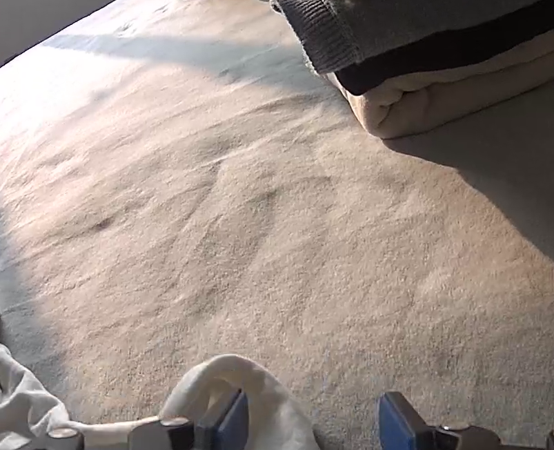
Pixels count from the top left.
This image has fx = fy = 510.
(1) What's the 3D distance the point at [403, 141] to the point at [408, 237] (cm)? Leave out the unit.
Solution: 8.9
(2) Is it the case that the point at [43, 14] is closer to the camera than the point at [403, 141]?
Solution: No.
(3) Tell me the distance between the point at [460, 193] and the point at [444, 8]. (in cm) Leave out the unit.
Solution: 10.2
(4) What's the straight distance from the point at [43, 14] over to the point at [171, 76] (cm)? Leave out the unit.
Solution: 214.8
